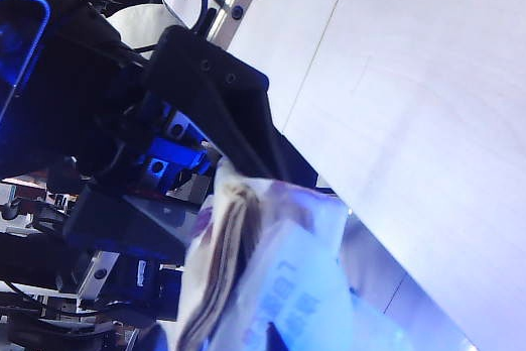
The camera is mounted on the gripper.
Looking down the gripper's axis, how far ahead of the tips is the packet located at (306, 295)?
about 1.2 centimeters
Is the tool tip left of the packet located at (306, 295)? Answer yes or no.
yes
